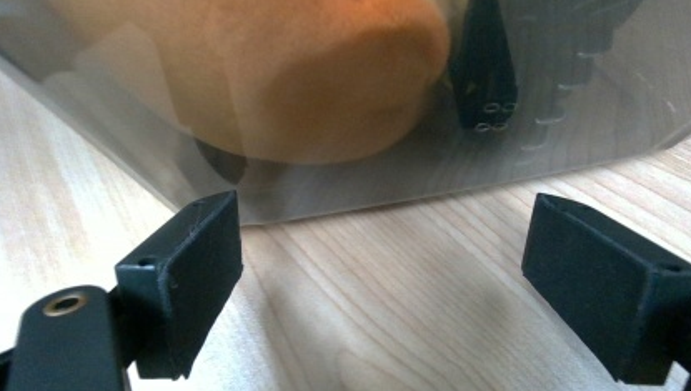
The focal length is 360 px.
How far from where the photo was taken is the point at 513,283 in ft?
0.363

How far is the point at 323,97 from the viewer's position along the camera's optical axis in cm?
7.9

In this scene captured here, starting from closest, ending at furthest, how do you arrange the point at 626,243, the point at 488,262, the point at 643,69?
1. the point at 626,243
2. the point at 643,69
3. the point at 488,262

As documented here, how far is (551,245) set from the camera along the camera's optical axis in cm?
8.5

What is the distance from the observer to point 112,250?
4.94 inches

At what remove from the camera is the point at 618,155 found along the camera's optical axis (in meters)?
0.126

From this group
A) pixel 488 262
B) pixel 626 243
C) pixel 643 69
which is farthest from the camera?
pixel 488 262

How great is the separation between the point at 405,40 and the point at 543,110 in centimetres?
5.0

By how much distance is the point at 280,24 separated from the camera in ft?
0.208

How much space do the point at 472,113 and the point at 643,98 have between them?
0.053m

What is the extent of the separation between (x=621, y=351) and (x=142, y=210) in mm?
146

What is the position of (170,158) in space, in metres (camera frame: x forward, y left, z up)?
(0.081, 0.040, 0.008)

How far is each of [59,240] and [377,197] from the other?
0.378 ft

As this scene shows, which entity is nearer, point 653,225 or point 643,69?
point 643,69

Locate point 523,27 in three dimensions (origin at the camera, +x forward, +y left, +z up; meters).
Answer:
(0.072, -0.035, 0.034)

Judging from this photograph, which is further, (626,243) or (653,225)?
(653,225)

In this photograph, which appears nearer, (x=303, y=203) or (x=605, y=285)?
(x=605, y=285)

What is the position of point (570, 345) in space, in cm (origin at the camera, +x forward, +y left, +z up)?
(10.0, -6.3, -4.2)

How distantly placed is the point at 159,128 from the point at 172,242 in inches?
0.91

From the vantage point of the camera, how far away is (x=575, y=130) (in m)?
0.107

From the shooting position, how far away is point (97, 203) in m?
0.137

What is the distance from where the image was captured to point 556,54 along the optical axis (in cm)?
7.9

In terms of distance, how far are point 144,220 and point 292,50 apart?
0.320ft
